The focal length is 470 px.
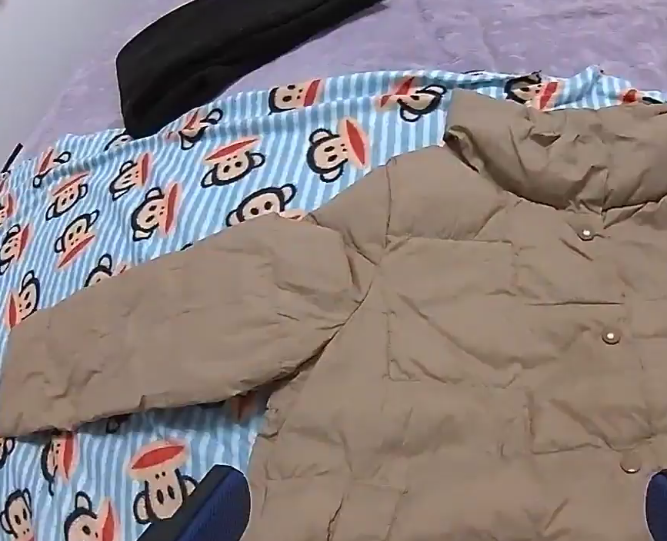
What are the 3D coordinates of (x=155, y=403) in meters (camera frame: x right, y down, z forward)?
(-0.153, 0.103, 0.366)

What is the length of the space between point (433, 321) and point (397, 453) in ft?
0.35

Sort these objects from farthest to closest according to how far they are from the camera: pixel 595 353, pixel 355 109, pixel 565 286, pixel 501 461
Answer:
pixel 355 109
pixel 565 286
pixel 595 353
pixel 501 461

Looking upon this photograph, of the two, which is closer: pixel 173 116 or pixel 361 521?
pixel 361 521

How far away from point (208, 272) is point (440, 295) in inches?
8.20

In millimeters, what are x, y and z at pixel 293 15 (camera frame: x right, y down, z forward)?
(-79, -385, 647)

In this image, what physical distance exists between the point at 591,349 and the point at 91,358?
45.7 cm

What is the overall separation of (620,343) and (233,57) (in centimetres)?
62.1

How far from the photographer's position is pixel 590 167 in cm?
37.0

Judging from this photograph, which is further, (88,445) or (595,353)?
(88,445)

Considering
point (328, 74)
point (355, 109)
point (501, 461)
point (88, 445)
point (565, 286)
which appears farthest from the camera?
point (328, 74)

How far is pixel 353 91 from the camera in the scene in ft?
1.79

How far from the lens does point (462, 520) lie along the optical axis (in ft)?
0.83

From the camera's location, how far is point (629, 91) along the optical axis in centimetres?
46.4

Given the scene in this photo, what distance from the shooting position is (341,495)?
11.51 inches

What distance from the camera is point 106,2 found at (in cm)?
154.1

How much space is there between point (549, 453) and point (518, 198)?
226 mm

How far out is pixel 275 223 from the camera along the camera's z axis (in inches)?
16.80

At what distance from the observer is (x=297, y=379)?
359 millimetres

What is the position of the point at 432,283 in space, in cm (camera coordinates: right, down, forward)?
(7.8, 1.0, 37.1)

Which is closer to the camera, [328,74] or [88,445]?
[88,445]

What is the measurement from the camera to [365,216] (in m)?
0.41

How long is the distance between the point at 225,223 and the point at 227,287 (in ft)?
0.35
